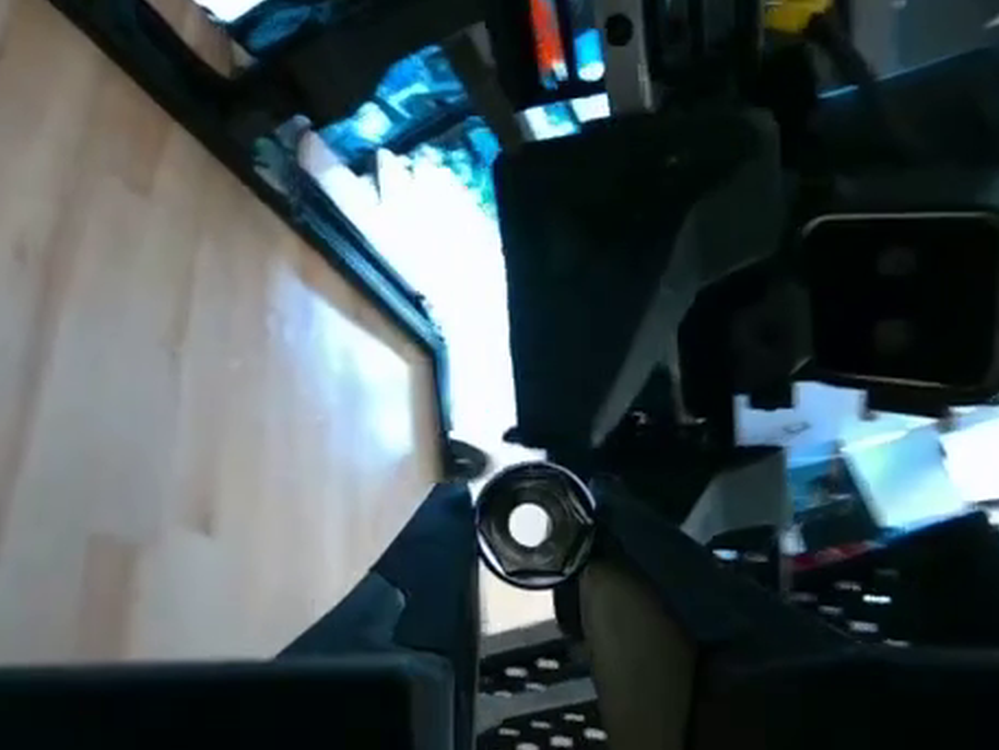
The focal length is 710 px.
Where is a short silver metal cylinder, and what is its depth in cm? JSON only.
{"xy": [534, 565], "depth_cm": 9.6}
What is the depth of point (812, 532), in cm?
307.9
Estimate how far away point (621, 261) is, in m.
0.13
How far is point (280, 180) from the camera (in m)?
0.65
